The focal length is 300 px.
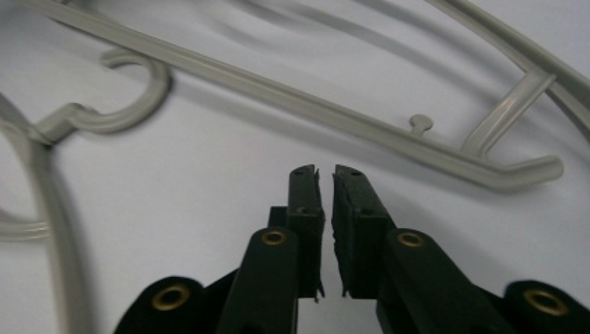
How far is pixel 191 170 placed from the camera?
0.158m

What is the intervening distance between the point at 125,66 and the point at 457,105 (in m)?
0.201

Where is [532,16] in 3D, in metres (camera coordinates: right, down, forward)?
(0.141, -0.089, 0.178)

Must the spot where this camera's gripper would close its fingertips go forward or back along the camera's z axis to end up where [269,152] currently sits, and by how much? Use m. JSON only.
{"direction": "forward", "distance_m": 0.046}

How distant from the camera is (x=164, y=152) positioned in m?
0.164

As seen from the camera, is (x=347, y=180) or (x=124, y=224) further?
(x=124, y=224)

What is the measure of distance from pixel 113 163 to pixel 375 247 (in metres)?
0.152

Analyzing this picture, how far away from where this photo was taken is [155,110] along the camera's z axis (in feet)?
0.580

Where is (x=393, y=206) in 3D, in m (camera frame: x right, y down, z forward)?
(0.045, 0.018, 0.139)

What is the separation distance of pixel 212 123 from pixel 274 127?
36mm

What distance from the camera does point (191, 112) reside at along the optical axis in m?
0.174

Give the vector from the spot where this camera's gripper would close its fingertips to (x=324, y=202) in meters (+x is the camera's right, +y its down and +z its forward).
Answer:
(0.004, 0.009, 0.020)

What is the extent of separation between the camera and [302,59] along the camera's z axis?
0.600 ft

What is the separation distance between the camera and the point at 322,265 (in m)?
0.114

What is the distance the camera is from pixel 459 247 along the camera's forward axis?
0.128 metres

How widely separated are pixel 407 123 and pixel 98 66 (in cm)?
19.7

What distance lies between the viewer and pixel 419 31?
183 mm

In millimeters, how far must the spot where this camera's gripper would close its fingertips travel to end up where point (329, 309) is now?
54

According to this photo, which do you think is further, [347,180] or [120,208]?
[120,208]

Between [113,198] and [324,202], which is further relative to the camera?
[113,198]

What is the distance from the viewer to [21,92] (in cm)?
19.5

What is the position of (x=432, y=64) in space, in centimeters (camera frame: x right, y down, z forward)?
(7.8, -5.8, 17.1)

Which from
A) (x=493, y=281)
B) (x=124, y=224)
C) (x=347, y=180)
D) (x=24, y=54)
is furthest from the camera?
(x=24, y=54)

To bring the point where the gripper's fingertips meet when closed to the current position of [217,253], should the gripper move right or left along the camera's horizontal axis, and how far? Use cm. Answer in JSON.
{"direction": "left", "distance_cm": 4.4}

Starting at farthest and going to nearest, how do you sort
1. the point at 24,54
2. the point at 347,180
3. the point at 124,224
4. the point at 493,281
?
the point at 24,54, the point at 124,224, the point at 493,281, the point at 347,180

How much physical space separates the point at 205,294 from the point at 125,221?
0.373 ft

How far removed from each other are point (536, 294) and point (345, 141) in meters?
0.110
